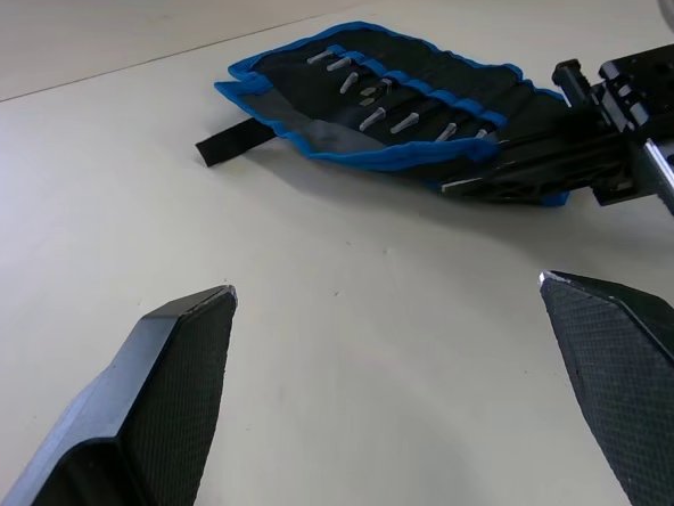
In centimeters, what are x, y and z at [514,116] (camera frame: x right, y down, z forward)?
(10.2, -7.9, 25.4)

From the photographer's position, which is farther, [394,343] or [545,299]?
[394,343]

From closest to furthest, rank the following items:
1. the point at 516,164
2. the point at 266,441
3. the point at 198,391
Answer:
1. the point at 198,391
2. the point at 266,441
3. the point at 516,164

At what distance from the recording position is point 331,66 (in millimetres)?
285

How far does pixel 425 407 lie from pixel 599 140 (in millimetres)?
140

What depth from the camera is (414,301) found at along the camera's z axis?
7.06 inches

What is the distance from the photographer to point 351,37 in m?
0.318

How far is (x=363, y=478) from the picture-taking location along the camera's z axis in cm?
13.0

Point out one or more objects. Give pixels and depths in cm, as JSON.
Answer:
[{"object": "tweezers", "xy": [375, 91], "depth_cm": 27.3}]

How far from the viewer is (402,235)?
20.2 centimetres

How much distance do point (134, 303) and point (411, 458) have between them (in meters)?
0.108

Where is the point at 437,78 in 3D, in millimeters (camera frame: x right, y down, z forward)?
(66, -114, 288)

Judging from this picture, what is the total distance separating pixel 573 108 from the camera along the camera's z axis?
8.13 inches

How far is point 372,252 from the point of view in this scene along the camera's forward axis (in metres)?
0.195

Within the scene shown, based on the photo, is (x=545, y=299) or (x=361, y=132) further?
(x=361, y=132)

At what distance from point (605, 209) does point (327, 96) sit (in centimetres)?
16.6

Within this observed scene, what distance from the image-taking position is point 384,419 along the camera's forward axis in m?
0.144

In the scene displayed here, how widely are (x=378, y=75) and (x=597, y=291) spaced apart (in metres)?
0.238
